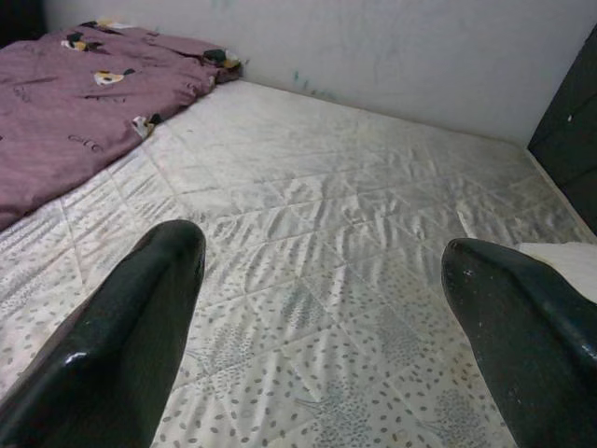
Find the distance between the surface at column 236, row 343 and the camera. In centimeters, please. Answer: Estimated at 49.4cm.
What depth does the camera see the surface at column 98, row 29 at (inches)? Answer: 51.8in, roughly.
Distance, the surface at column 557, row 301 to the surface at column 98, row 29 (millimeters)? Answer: approx 1611mm
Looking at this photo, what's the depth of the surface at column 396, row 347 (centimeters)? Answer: It's roughly 53.4cm from the lens.
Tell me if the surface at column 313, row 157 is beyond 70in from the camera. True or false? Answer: False
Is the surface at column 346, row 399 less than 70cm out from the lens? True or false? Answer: True
